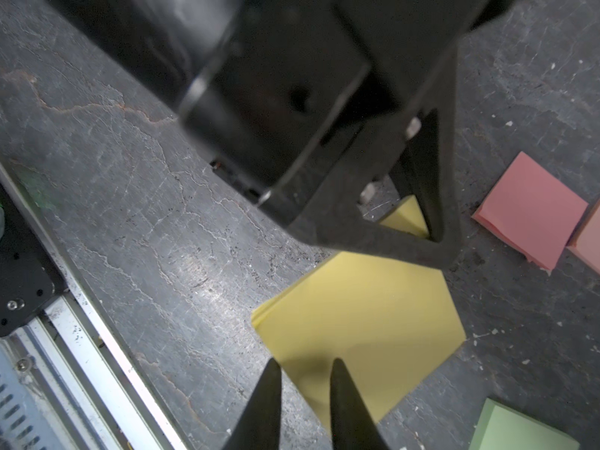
I need to center on the torn yellow scrap at x=369, y=311. Shift left or right? Right
How much up or down, in tool terms, separates the jaws' aim from the torn yellow scrap at x=369, y=311? Up: 0.015 metres
Is the gripper more to the left than the salmon square at x=531, y=210 is? Yes
In the approach direction, what's the distance between the fingertips and the torn yellow scrap at x=369, y=311? 0.013 metres
Along the approach direction, how far is the salmon square at x=531, y=210 past the fingertips? 0.155 metres
